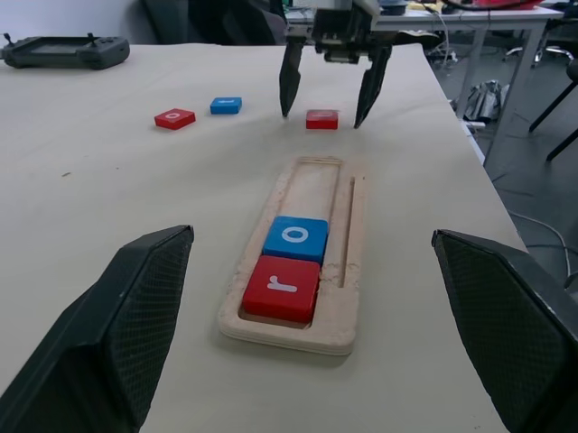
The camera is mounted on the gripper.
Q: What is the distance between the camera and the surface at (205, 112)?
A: around 376 mm
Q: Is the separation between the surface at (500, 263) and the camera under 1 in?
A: no
